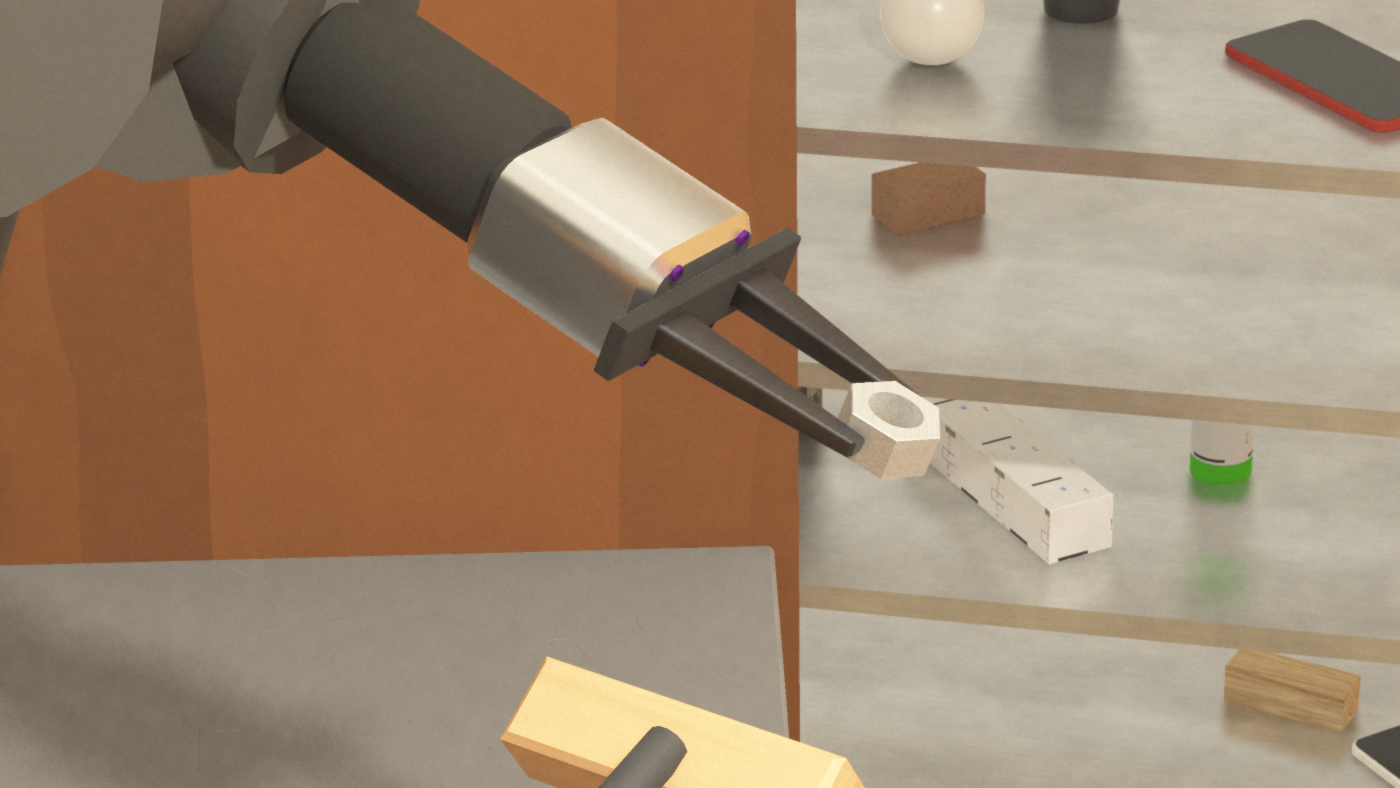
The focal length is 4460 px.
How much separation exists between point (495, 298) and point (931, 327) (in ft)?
3.94

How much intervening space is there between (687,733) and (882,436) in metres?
0.15

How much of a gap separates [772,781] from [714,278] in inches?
8.18

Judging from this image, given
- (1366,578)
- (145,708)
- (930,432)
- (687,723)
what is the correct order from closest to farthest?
1. (687,723)
2. (930,432)
3. (145,708)
4. (1366,578)

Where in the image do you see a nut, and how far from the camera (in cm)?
(891, 428), 122.3 cm

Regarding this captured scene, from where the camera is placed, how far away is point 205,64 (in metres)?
1.27

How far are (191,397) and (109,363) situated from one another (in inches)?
1.36

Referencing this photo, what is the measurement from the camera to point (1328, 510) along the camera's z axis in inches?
118.79

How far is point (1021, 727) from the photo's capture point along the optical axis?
10.133 ft

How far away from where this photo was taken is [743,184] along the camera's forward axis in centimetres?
170.7

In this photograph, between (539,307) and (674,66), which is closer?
(539,307)

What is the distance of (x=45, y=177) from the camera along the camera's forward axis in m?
1.09

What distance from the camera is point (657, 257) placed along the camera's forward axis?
1232 millimetres

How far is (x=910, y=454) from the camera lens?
122.6cm

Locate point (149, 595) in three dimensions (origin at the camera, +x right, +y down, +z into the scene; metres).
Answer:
(-0.216, 0.079, 1.753)

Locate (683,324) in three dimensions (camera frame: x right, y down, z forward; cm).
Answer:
(-0.5, -1.9, 123.6)

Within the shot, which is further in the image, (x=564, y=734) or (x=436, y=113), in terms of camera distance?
(x=436, y=113)

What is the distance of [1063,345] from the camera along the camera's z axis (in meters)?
2.88
